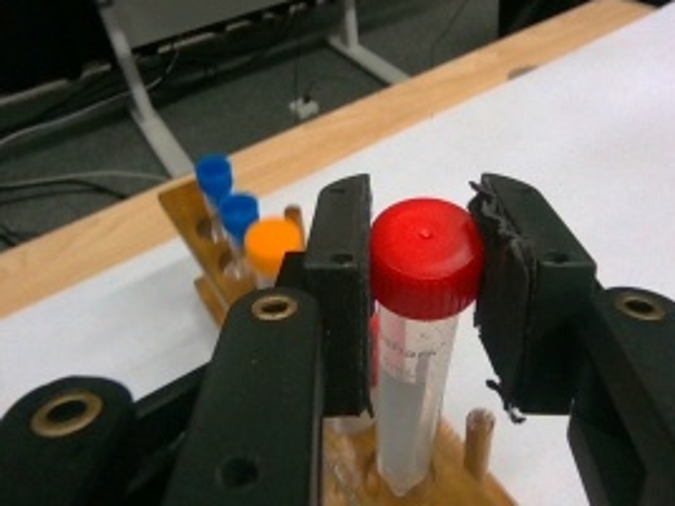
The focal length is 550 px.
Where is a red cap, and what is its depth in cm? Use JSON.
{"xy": [426, 265], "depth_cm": 8.7}
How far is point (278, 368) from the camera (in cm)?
6.0
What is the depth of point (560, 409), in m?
0.081
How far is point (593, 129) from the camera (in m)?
0.462
